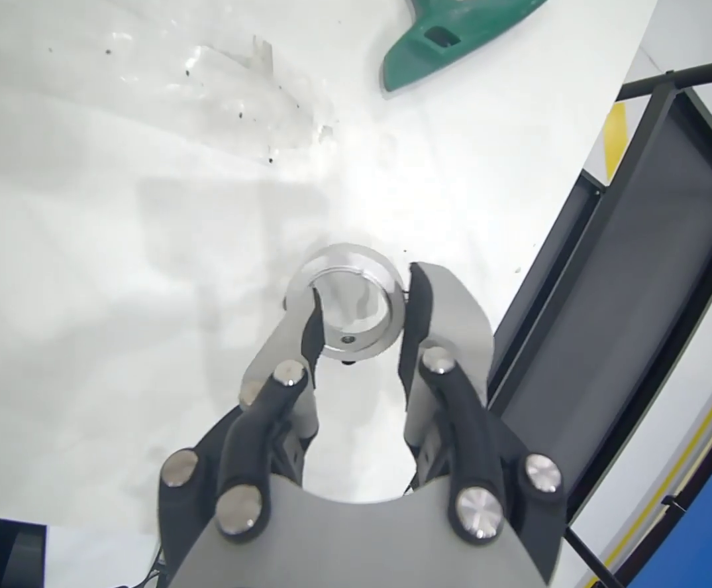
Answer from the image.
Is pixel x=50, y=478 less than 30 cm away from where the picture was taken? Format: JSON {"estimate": true}
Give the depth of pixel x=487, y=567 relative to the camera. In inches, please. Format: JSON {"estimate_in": 2}
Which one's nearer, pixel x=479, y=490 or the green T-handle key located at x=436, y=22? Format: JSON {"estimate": "pixel x=479, y=490"}
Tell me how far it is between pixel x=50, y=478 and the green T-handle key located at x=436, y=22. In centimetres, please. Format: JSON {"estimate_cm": 26}
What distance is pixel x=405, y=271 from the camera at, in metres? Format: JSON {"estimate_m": 0.15}
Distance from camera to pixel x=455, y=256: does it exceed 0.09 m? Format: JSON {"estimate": true}
